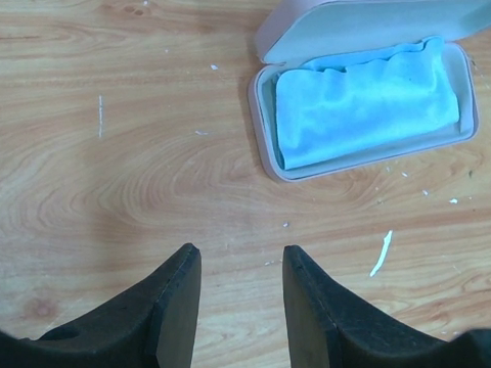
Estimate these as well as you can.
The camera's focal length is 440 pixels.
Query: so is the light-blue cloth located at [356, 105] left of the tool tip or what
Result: no
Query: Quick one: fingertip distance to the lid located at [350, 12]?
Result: about 13.8 cm
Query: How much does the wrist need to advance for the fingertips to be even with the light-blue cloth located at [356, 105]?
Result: about 14.2 cm
